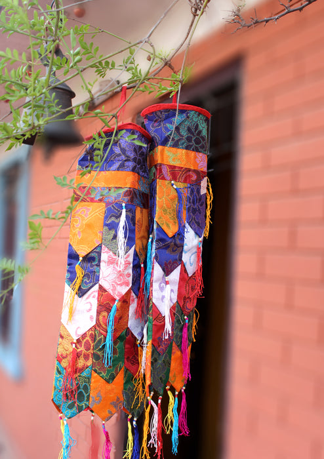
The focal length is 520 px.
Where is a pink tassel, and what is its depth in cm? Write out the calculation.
Location: (185, 351)
Edges: (184, 316), (186, 381)
Size in the image = √((186 - 184)² + (381 - 316)²) = 65 px
Physical size ≈ 13.1 cm
Depth = focal length × physical size / size in the image = 520 × 13.1 / 65 = 104.8 cm
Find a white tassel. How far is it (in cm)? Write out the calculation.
Location: (122, 239)
Edges: (120, 270), (124, 204)
Size in the image = √((124 - 120)² + (270 - 204)²) = 66 px
Physical size ≈ 13.2 cm
Depth = focal length × physical size / size in the image = 520 × 13.2 / 66 = 104.0 cm
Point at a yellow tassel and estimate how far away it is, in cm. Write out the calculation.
Location: (139, 379)
Edges: (138, 407), (139, 342)
Size in the image = √((139 - 138)² + (407 - 342)²) = 65 px
Physical size ≈ 13.5 cm
Depth = focal length × physical size / size in the image = 520 × 13.5 / 65 = 108.0 cm
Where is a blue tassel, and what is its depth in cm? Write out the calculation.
Location: (109, 337)
Edges: (106, 366), (116, 299)
Size in the image = √((116 - 106)² + (366 - 299)²) = 68 px
Physical size ≈ 13.2 cm
Depth = focal length × physical size / size in the image = 520 × 13.2 / 68 = 100.9 cm
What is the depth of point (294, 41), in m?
1.131
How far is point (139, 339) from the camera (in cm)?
106.1
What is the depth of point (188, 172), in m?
1.039
